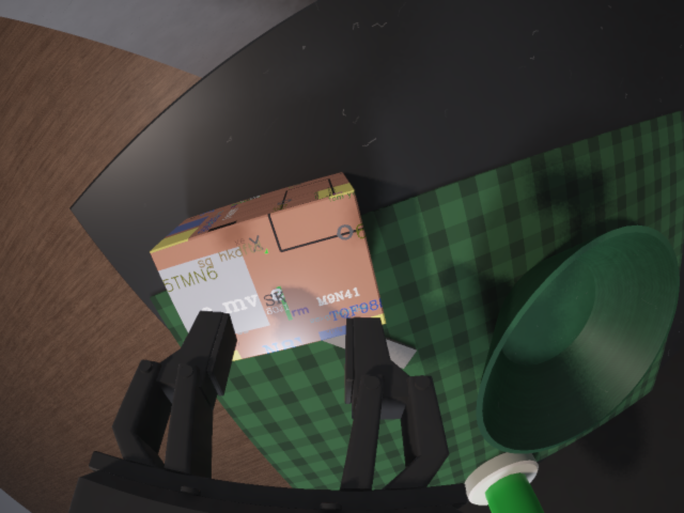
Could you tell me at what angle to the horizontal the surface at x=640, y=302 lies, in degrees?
56 degrees
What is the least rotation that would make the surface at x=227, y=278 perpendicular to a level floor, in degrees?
90 degrees
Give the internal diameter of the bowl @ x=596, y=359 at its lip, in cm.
18.0 centimeters
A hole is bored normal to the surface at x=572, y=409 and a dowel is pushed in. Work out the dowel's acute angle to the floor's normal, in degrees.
56 degrees
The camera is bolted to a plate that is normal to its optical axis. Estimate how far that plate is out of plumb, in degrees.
68 degrees
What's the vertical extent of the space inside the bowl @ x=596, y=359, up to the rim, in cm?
6.1 centimeters
